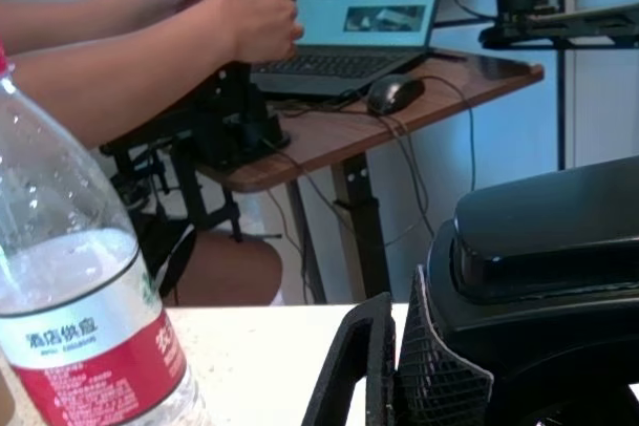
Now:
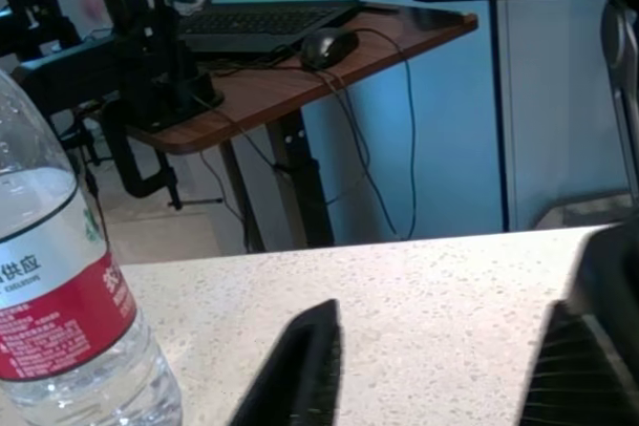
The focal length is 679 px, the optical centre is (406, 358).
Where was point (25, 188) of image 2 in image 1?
[90, 247]
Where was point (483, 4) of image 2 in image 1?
[551, 54]
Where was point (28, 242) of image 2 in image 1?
[88, 306]
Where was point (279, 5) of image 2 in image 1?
[351, 49]
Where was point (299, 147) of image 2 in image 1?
[361, 186]
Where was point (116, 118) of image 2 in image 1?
[187, 153]
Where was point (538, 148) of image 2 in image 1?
hidden
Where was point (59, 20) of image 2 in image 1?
hidden
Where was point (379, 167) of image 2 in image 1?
[438, 206]
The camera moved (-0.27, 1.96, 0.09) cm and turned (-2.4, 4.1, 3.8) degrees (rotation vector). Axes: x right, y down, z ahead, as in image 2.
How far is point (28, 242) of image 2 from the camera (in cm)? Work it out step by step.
Match in image 1: (88, 306)
Lens distortion: small
With the camera's turn undone = (88, 306) rotated by (2.4, -4.1, -3.8) degrees = (21, 299)
Shift in y = 299 − 242 = 57 px
Pixels from centre = 299 − 358 = -59 px
Depth = (focal length × move down − pixels from centre × move ahead) / shift = (679 × 1.96 − (-59) × 0.09) / 57 = (1330.84 − (-5.31)) / 57 = 1336.15 / 57 = 23.4 cm
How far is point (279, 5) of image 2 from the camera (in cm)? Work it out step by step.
Match in image 1: (351, 49)
Lens distortion: small
With the camera's turn undone = (351, 49) rotated by (2.4, -4.1, -3.8) degrees = (278, 17)
Shift in y = 17 − 5 = 12 px
Pixels from centre = 17 − 358 = -341 px
Depth = (focal length × move down − pixels from centre × move ahead) / shift = (679 × 1.96 − (-341) × 0.09) / 12 = (1330.84 − (-30.69)) / 12 = 1361.53 / 12 = 113.5 cm
